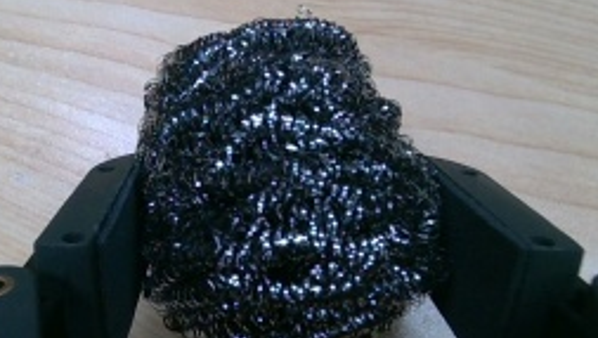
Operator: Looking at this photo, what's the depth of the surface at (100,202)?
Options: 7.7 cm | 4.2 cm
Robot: 7.7 cm
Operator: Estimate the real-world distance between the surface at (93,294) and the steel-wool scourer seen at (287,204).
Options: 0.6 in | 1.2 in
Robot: 1.2 in
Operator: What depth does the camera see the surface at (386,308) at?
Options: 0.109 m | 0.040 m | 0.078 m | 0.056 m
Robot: 0.078 m
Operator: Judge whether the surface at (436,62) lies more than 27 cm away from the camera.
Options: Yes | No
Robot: No
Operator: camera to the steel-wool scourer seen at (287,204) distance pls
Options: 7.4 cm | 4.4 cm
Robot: 7.4 cm
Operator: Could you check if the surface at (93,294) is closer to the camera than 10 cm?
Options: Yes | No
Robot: Yes
